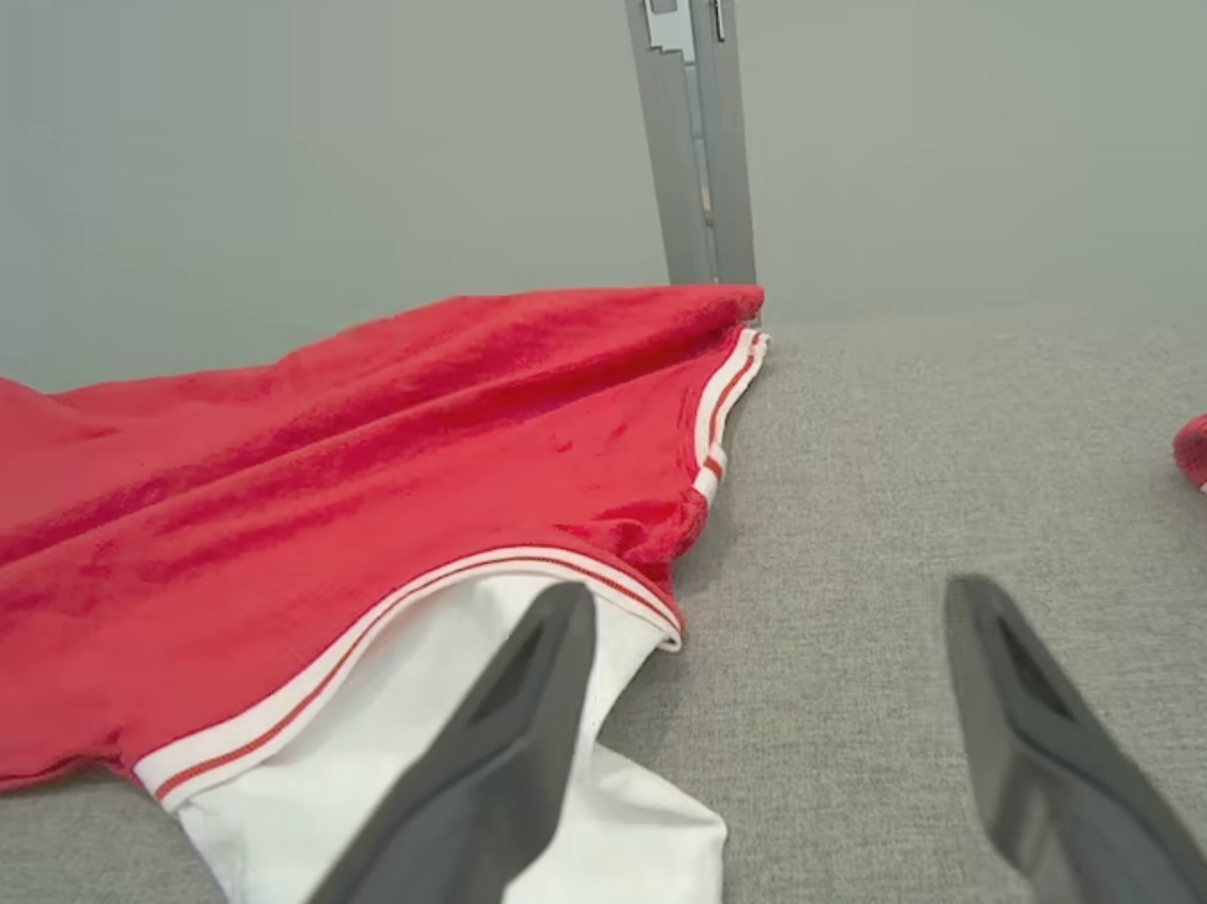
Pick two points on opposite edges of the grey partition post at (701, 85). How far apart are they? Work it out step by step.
True size: about 7.6 cm
Opposite edges: (640, 92), (738, 82)
Size in the image = sqrt((738 - 640)^2 + (92 - 82)^2) = 99 px
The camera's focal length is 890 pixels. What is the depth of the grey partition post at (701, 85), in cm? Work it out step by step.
Distance = focal length * true size / size in the image = 890 * 7.6 / 99 = 68.3 cm
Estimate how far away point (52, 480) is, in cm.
35.5
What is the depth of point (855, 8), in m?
0.644
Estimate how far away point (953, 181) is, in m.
0.709
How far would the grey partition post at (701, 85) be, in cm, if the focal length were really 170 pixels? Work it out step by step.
Distance = focal length * true size / size in the image = 170 * 7.6 / 99 = 13.1 cm
